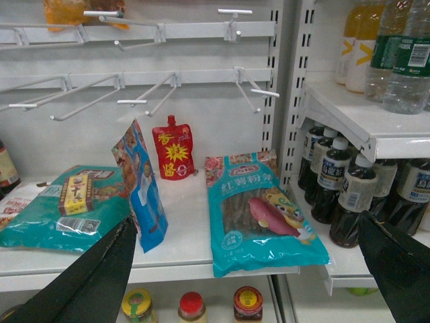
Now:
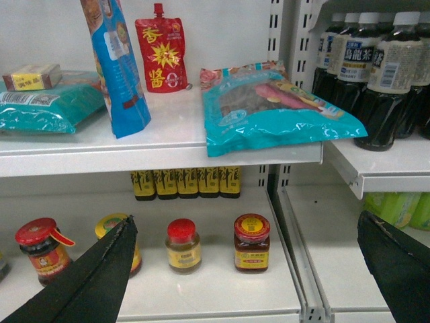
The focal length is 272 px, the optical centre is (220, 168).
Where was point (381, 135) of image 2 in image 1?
[349, 238]
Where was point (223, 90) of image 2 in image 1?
[224, 192]
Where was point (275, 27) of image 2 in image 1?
[268, 123]
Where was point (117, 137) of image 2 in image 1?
[144, 251]
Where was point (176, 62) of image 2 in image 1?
[185, 157]
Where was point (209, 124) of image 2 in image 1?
[214, 242]
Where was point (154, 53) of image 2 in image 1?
[167, 151]
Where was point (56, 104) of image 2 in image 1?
[99, 232]
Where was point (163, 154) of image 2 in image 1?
[180, 269]
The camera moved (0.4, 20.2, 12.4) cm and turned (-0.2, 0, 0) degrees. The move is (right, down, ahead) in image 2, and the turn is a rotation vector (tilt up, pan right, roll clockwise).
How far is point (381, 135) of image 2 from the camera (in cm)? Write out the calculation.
Same point in image 1: (349, 238)
Lens distortion: small
Corrected for the turn = (349, 238) rotated by (0.2, 0, 0) degrees = (349, 237)
Shift in y = 237 − 135 = 102 px
Pixels from centre = 237 − 168 = 69 px
Depth = (focal length × move down − pixels from centre × move ahead) ÷ shift = (272 × 20.2 − 69 × 12.4) ÷ 102 = (5494.4 − 855.6) ÷ 102 = 4638.8 ÷ 102 = 45.5 cm
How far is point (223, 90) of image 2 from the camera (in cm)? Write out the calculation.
Same point in image 1: (224, 192)
Lens distortion: small
Corrected for the turn = (224, 192) rotated by (0.2, 0, 0) degrees = (224, 191)
Shift in y = 191 − 90 = 101 px
Pixels from centre = 191 − 168 = 23 px
Depth = (focal length × move down − pixels from centre × move ahead) ÷ shift = (272 × 20.2 − 23 × 12.4) ÷ 101 = (5494.4 − 285.2) ÷ 101 = 5209.2 ÷ 101 = 51.6 cm
